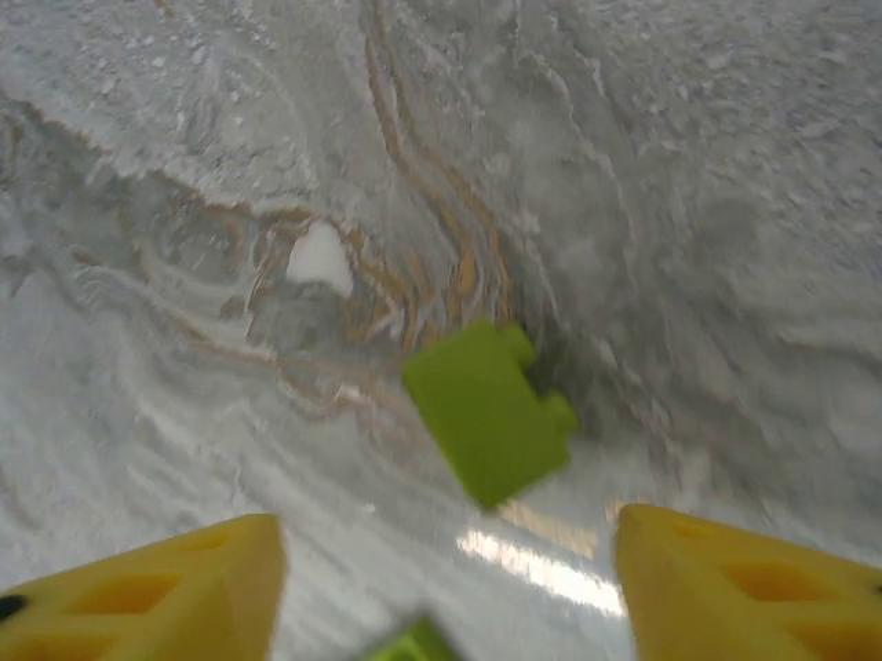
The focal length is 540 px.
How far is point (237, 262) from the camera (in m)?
0.16
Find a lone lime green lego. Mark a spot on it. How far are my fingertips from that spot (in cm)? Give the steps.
Where the fingertips would meet: pixel (449, 534), depth ≈ 9.3 cm
Lone lime green lego: pixel (489, 409), depth ≈ 10.6 cm
Ahead = object depth − fingertip depth = 10.6 − 9.3 = 1.3 cm
Right of the fingertips ≈ 0.8 cm
Down from the fingertips ≈ -2.0 cm
Distance = √(ahead² + right² + down²) = √(1.3² + 0.8² + (-2.0)²) = 2.5 cm
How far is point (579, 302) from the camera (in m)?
0.12
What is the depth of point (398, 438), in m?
0.14
